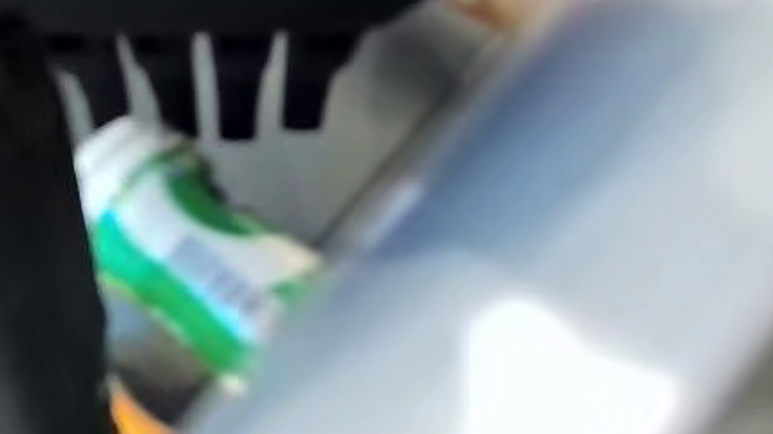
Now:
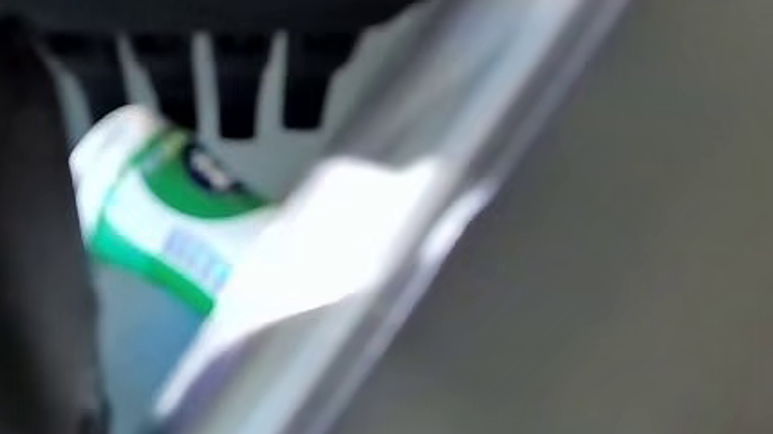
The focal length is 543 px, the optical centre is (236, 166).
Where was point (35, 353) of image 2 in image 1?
on the gripper
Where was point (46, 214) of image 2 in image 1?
on the gripper
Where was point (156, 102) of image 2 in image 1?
on the gripper
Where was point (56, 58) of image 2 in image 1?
on the gripper
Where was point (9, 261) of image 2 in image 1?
on the gripper
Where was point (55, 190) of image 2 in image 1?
on the gripper
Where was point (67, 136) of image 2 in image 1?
on the gripper
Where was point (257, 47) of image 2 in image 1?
on the gripper
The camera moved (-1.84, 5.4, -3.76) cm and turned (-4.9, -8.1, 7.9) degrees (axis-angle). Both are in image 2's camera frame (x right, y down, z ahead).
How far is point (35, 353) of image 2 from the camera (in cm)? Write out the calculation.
In image 1: it moves with the camera, so can't triangulate
Depth by eye ≈ 7.1 cm
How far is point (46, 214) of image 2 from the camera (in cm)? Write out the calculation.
In image 1: it moves with the camera, so can't triangulate
Depth by eye ≈ 6.9 cm
